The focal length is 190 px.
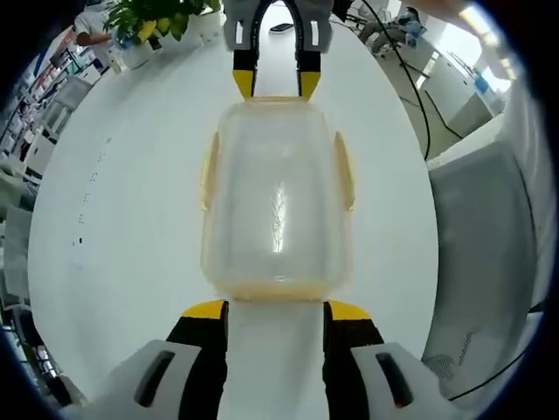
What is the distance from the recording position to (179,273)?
18.5cm

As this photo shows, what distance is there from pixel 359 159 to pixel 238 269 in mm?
205

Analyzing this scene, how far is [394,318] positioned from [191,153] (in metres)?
0.345

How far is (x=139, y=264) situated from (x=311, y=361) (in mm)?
242

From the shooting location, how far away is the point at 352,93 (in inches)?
10.58

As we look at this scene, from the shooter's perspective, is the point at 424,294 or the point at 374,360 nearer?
the point at 374,360

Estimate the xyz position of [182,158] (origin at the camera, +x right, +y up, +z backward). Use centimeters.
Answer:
(-13.2, 8.0, -22.5)

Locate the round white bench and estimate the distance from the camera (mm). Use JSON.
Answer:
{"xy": [121, 220], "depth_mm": 200}

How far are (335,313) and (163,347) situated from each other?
85 mm

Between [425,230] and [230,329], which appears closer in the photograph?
[230,329]

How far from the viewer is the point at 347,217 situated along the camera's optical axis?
0.669 feet

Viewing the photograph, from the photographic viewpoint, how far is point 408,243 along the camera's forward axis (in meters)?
0.197

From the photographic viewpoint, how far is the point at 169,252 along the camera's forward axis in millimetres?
191

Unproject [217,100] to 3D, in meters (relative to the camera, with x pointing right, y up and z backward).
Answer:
(-0.100, 0.196, -0.257)

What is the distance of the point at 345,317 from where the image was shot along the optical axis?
81mm

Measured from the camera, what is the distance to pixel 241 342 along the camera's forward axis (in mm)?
166

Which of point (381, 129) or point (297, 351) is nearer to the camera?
point (297, 351)

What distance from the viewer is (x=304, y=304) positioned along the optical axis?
179mm
